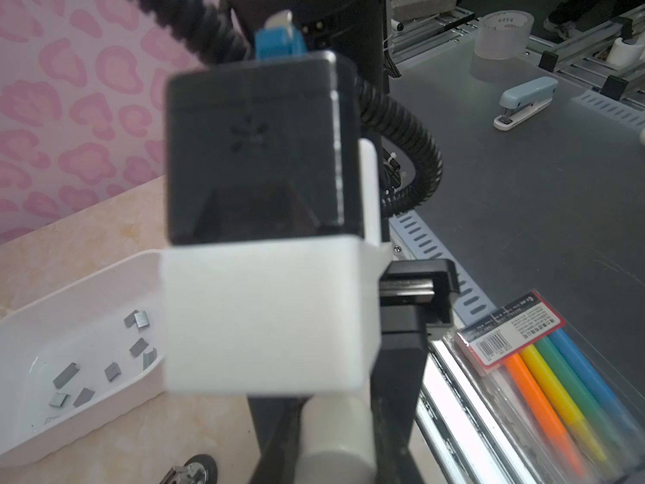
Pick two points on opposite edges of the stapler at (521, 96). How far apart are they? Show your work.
Physical size ≈ 5.5 cm
Opposite edges: (515, 86), (533, 114)
Apparent size = √((533 − 515)² + (114 − 86)²) = 33 px
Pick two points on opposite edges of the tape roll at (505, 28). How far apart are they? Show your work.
Physical size ≈ 9.6 cm
Opposite edges: (478, 29), (527, 40)
Apparent size = √((527 − 478)² + (40 − 29)²) = 50 px
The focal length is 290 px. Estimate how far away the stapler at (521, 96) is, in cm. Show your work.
Distance from the camera = focal length × physical size / apparent size = 290 × 5.5 / 33 = 48.3 cm
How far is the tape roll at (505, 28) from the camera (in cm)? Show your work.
Distance from the camera = focal length × physical size / apparent size = 290 × 9.6 / 50 = 55.7 cm
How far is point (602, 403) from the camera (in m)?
0.239
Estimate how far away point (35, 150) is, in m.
0.531
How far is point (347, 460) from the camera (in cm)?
6.9
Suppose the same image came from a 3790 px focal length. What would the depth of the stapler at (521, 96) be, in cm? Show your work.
Distance from the camera = focal length × physical size / apparent size = 3790 × 5.5 / 33 = 631.7 cm
